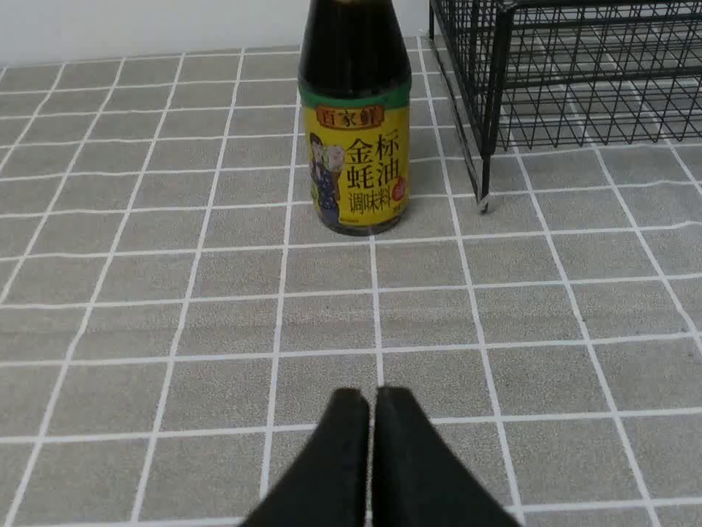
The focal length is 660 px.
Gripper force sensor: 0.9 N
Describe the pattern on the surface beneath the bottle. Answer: The surface has a grid pattern of pale lines.
Is the point at (643,238) in excess of 0.49 metres from the lens? Answer: no
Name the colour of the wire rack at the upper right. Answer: The wire rack is black.
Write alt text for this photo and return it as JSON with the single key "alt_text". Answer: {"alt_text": "A dark sauce bottle with a printed label stands on a tiled surface beside a wire rack, with the tips of a gripper at the bottom."}
The sauce bottle seen at (359,146) and the point at (565,192): which is further from the camera? Answer: the point at (565,192)
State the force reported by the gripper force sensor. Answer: The gripper force sensor reports 0.9 N.
